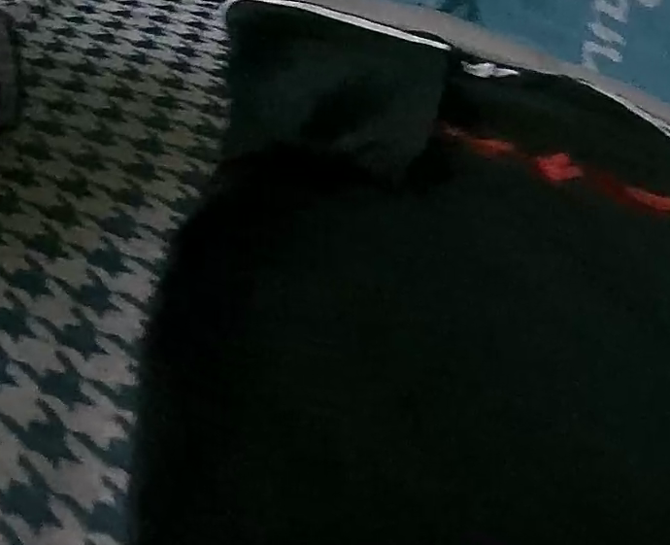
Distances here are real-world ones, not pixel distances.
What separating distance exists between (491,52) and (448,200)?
0.776 ft

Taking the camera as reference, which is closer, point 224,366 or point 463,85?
point 224,366

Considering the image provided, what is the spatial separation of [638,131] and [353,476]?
1.272 feet

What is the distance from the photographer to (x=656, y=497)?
23.7cm

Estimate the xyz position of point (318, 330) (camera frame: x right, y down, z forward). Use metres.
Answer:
(-0.005, 0.020, 0.250)

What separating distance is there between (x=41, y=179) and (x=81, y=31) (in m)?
0.154

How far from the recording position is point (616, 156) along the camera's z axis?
0.444 m

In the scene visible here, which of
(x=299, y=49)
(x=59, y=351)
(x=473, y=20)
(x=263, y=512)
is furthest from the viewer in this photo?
(x=473, y=20)

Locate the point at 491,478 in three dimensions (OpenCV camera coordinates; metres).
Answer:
(0.051, 0.064, 0.222)

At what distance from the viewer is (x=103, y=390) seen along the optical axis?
20.9cm

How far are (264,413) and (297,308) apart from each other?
0.050 meters

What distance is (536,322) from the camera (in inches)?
11.52

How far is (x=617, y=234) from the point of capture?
1.222 ft

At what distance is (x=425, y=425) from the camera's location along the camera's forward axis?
0.758ft

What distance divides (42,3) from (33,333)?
0.280 metres

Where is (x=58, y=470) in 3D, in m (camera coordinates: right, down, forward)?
(-0.075, 0.052, 0.182)

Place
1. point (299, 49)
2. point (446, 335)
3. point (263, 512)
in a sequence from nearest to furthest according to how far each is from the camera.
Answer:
point (263, 512)
point (446, 335)
point (299, 49)

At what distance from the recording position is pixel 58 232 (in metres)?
0.260

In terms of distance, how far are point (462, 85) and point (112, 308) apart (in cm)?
27.6

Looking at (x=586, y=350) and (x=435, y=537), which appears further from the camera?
(x=586, y=350)

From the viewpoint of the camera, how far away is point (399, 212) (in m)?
0.320

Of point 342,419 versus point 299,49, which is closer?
point 342,419

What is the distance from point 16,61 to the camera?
297 mm
